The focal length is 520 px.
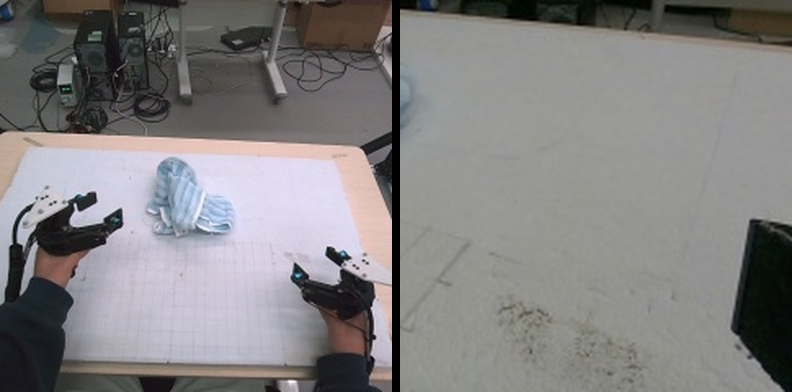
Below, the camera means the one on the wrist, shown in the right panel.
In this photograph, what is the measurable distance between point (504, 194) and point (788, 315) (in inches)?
5.78

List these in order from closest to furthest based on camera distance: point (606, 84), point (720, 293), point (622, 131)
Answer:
1. point (720, 293)
2. point (622, 131)
3. point (606, 84)

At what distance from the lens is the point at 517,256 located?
189 millimetres

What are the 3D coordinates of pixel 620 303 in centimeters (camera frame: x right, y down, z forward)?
(0.8, 3.5, 17.4)

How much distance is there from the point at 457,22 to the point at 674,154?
0.854ft

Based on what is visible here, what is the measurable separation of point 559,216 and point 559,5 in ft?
5.136

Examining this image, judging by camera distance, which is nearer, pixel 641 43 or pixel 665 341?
pixel 665 341

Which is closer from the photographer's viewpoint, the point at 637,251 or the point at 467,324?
the point at 467,324

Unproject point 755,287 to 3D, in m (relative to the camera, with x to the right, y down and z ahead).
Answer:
(0.029, 0.017, 0.104)

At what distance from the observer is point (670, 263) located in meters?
0.193

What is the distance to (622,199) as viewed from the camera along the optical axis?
0.738ft

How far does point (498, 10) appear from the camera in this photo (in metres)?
1.619

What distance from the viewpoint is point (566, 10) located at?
166.3 cm

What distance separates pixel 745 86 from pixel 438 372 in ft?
0.838

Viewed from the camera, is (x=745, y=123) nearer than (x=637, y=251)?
No

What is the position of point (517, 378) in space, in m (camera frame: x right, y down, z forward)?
(-0.022, 0.053, 0.144)

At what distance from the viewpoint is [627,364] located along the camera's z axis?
0.153 metres

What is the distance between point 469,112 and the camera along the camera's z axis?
11.31 inches

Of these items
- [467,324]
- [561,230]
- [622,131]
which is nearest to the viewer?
[467,324]

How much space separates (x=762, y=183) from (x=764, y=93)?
9.9 centimetres

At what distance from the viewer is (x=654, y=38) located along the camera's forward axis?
398 millimetres

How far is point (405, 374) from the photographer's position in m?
0.140
